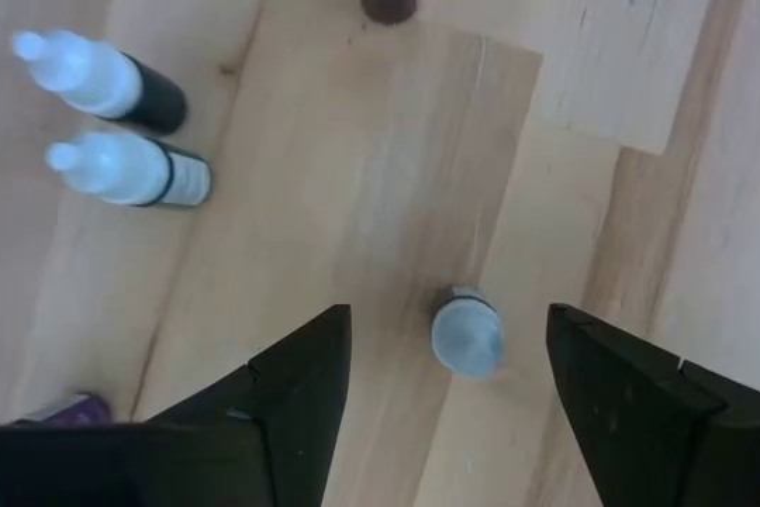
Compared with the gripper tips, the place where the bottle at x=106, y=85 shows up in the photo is higher.
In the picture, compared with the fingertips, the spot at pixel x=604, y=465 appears lower.
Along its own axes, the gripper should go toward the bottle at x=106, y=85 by 0.084 m to the left and 0.055 m up.
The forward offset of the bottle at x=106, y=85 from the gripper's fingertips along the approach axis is 0.019 m.
